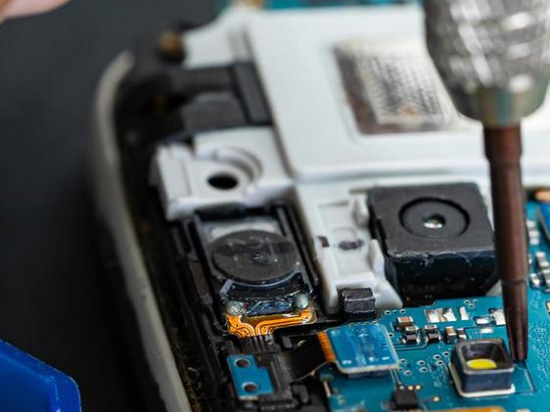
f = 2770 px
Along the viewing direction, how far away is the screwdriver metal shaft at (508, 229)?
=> Depth: 7.5 inches.
